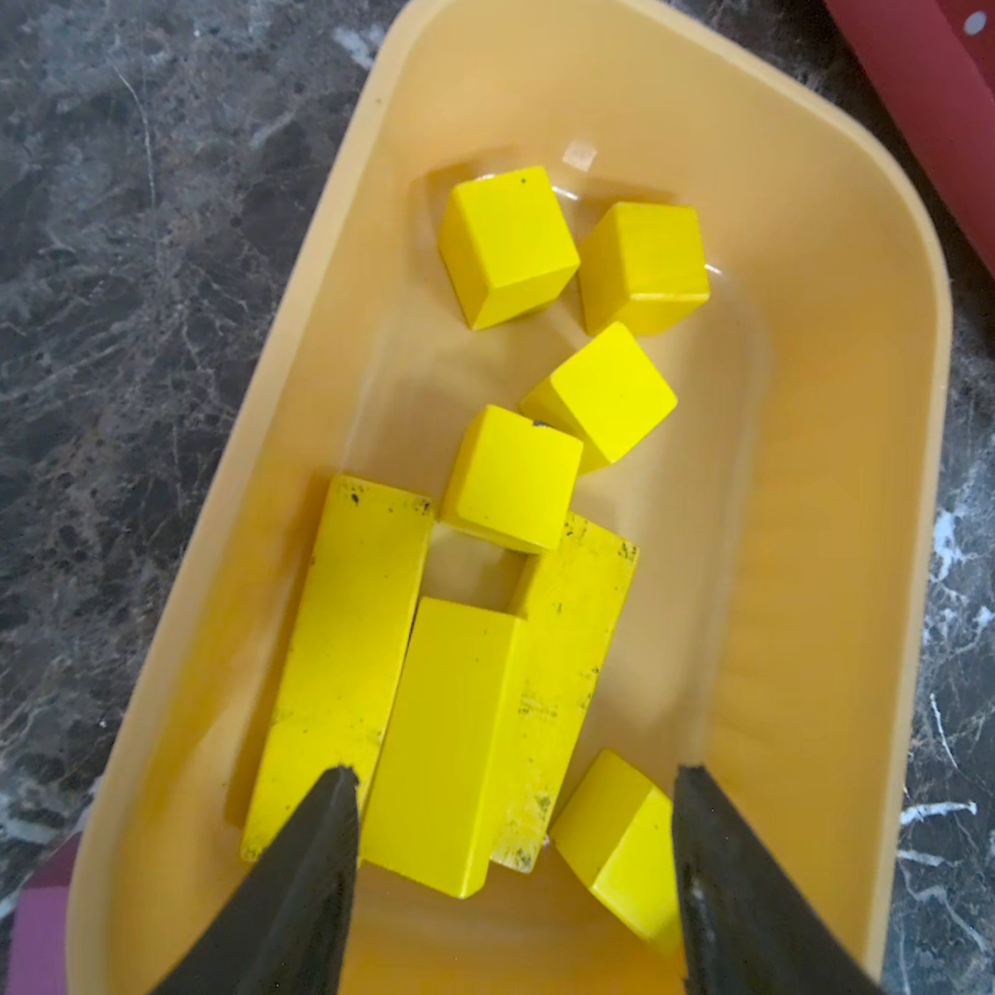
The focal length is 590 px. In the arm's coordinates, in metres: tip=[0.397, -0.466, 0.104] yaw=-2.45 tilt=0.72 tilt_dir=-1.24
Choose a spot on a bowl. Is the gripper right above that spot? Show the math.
Bowl: at (817, 303)
Going straight down, the gripper lands at: (444, 723)
Gap right in the image ~ 0.125 m
Gap up in the image ~ 0.120 m
Image right, in the arm's axes = (cos(yaw), sin(yaw)) = (cos(-2.45), sin(-2.45)) = (-0.770, -0.638)
Image up, in the arm's axes = (-sin(yaw), cos(yaw)) = (0.638, -0.770)
Move = gap right * image right + gap up * image up = 0.125 * (-0.770, -0.638) + 0.120 * (0.638, -0.770) = (-0.020, -0.172) m
Target = tip + move = (0.397, -0.466) + (-0.020, -0.172) = (0.377, -0.638) m
Length of the move = sqrt((-0.020)**2 + (-0.172)**2) = 0.173 m
Lined up (within 0.02 m)? 0.173 >= 0.02, so no
